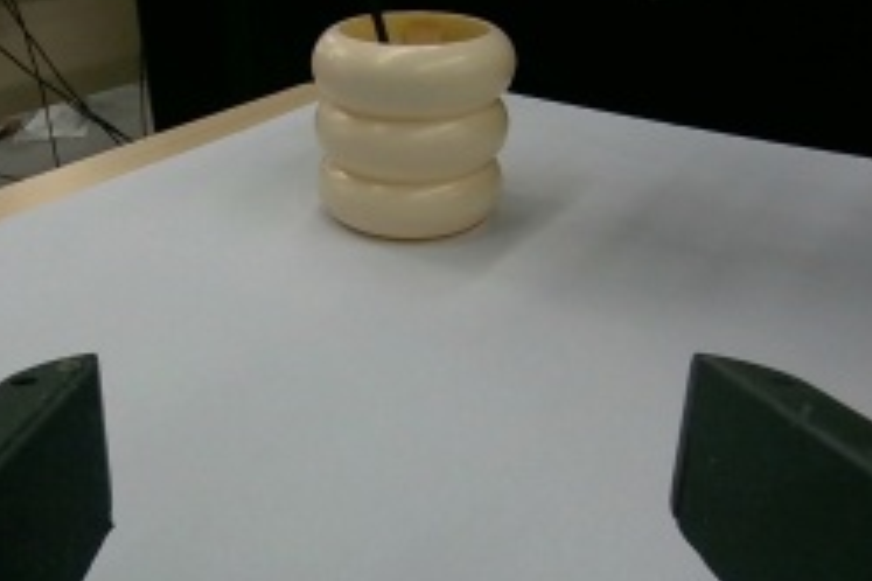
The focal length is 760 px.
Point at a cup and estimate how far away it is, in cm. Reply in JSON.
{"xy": [411, 110], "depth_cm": 36.3}
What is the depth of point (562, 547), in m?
0.236
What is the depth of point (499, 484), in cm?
25.8
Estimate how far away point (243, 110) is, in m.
0.651
